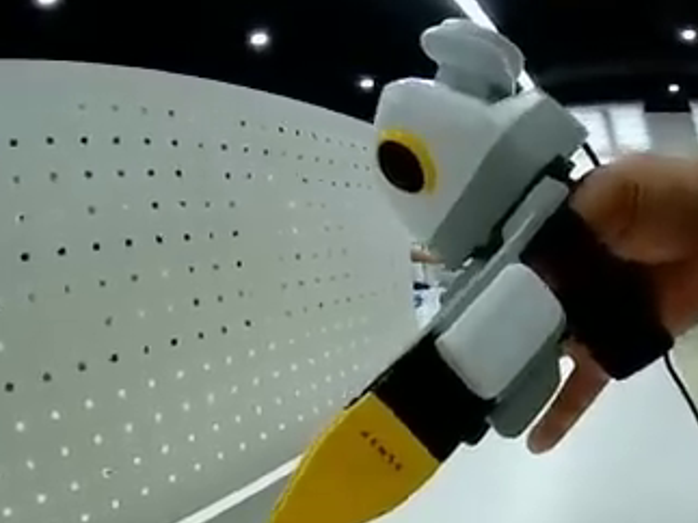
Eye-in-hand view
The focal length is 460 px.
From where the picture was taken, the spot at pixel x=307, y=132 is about 0.47 m away.
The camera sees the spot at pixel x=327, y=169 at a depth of 0.50 m.
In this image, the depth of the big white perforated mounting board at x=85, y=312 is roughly 0.26 m.
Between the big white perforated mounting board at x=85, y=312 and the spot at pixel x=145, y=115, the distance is 0.16 m.
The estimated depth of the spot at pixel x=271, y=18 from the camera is 3.17 m.
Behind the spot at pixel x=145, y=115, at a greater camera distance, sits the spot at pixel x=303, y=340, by 0.13 m.
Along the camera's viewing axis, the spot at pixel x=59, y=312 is 0.24 m out.
